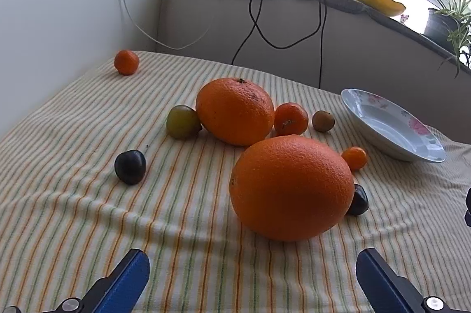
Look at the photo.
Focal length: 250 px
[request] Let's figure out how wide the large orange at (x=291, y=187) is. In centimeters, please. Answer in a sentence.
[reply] A gripper closing on the large orange at (x=291, y=187) needs an opening of about 7.1 cm.
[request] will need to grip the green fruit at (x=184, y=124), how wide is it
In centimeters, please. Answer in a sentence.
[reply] A gripper closing on the green fruit at (x=184, y=124) needs an opening of about 2.9 cm.
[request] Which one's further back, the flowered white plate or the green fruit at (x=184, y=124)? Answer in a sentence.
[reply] Between the flowered white plate and the green fruit at (x=184, y=124), the more distant from the lens is the flowered white plate.
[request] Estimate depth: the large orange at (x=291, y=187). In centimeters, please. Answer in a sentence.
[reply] The large orange at (x=291, y=187) appears at a camera distance of 12.6 cm.
